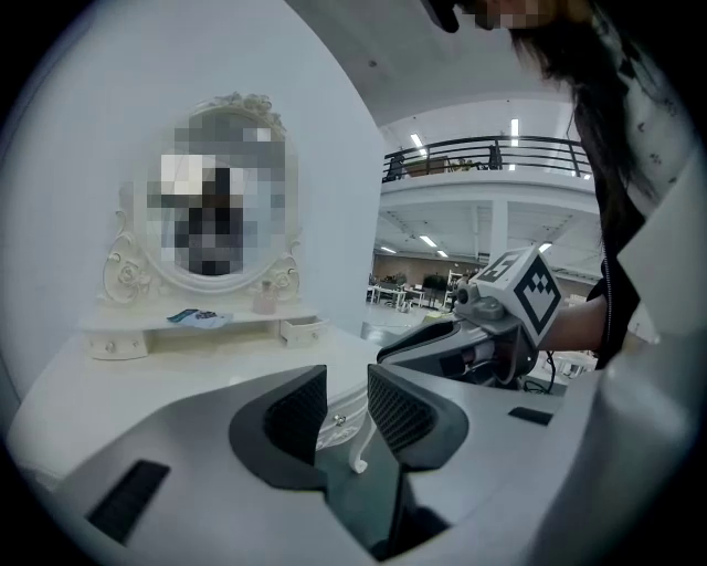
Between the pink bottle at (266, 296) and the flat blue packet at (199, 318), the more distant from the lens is the pink bottle.
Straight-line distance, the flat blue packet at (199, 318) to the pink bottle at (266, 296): 21 cm.
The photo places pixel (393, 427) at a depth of 8 cm.
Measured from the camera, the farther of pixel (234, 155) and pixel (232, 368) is pixel (234, 155).
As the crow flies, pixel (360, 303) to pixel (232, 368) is 86 cm.
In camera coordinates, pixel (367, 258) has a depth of 109 cm.
